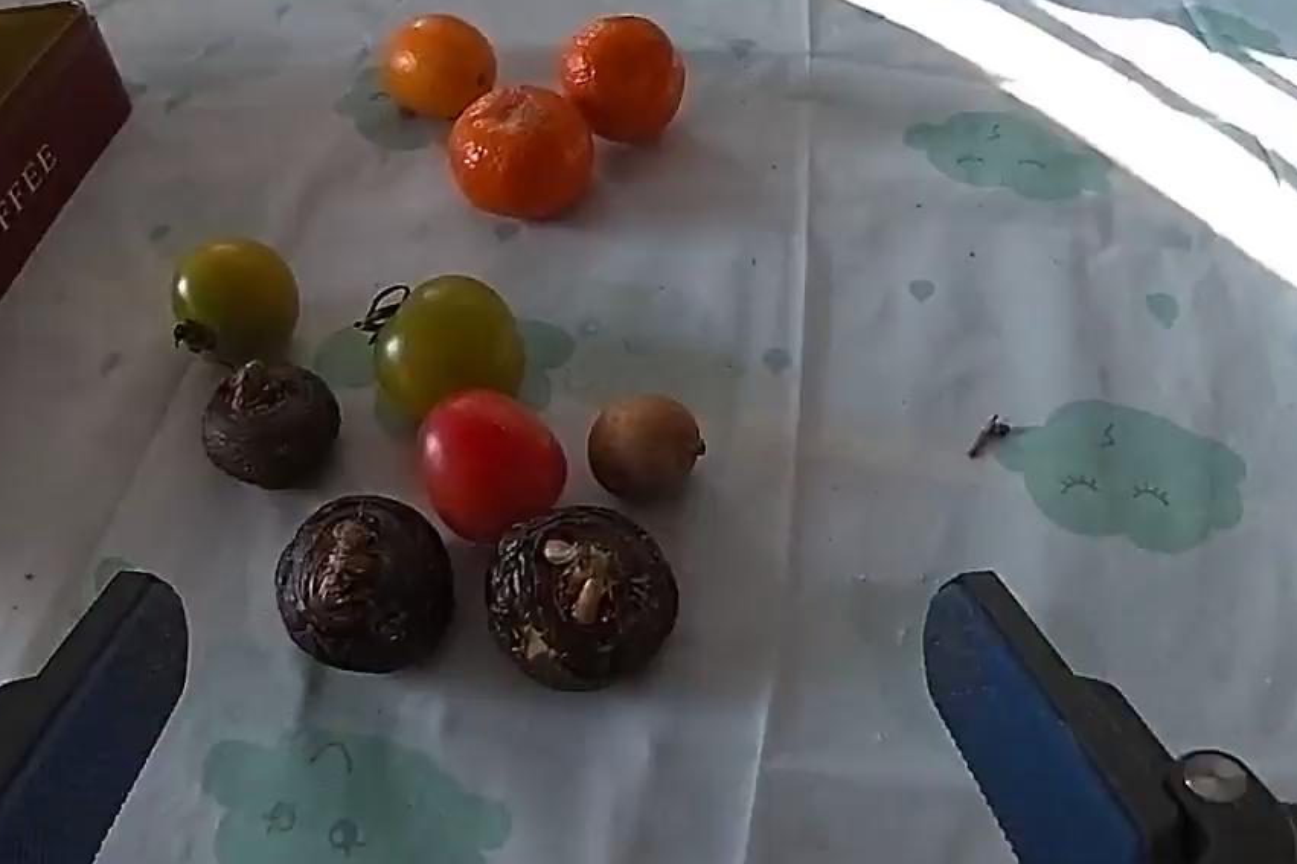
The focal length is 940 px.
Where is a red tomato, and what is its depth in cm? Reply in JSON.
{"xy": [497, 467], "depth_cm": 19.5}
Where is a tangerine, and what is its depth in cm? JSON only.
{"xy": [438, 61], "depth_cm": 30.2}
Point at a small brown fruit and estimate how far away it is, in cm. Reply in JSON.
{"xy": [640, 447], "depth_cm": 20.2}
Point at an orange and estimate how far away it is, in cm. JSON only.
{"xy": [523, 151], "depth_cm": 26.1}
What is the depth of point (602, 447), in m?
0.20
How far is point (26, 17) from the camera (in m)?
0.33
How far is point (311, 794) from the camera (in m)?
0.17
